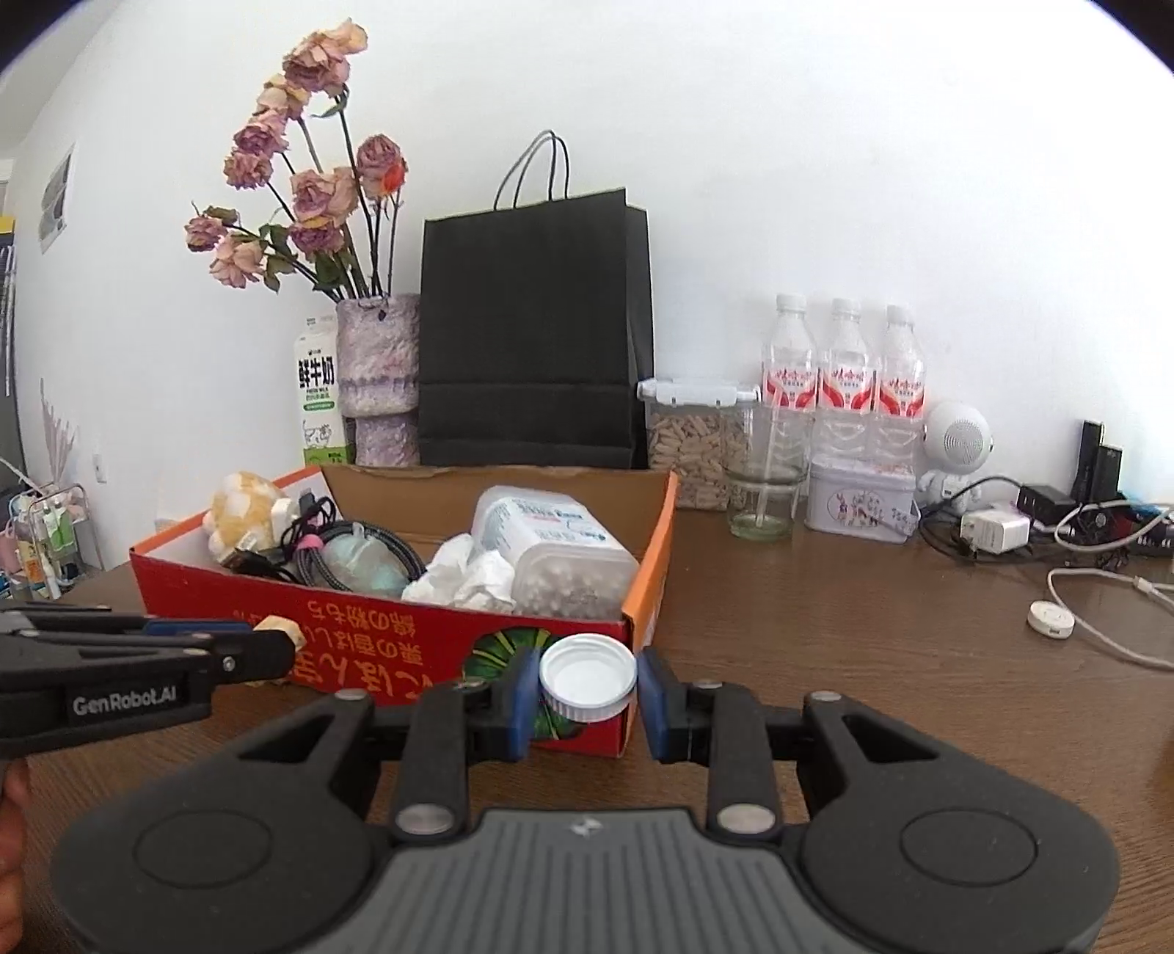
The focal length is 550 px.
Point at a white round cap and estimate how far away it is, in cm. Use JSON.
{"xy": [588, 672], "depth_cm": 13.5}
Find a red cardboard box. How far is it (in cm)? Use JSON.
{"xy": [382, 632], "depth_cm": 22.0}
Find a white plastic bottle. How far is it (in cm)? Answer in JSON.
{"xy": [551, 536], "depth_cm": 25.2}
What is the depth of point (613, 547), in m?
0.263
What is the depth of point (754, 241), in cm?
52.9
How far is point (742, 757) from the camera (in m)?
0.070
